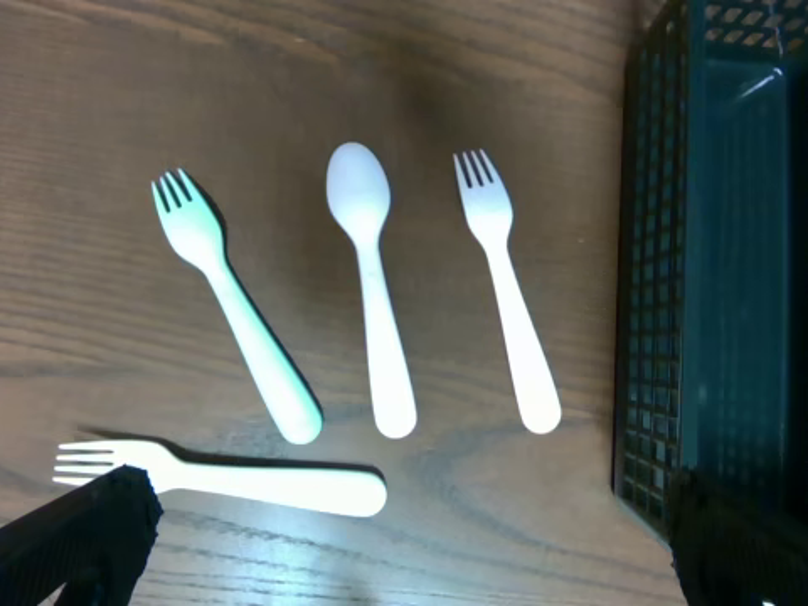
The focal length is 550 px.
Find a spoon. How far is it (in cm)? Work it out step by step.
Location: (357, 186)
Edges: (350, 143), (399, 437)
Size in the image = sqrt((399 - 350)^2 + (437 - 143)^2) = 298 px
Real size ≈ 16.1 cm
Distance = focal length * real size / size in the image = 550 * 16.1 / 298 = 29.7 cm
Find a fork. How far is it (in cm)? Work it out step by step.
Location: (485, 199)
Edges: (473, 152), (544, 433)
Size in the image = sqrt((544 - 473)^2 + (433 - 152)^2) = 290 px
Real size ≈ 16.0 cm
Distance = focal length * real size / size in the image = 550 * 16.0 / 290 = 30.3 cm
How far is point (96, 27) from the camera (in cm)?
29.2
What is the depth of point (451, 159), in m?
0.305
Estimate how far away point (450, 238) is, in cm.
30.1
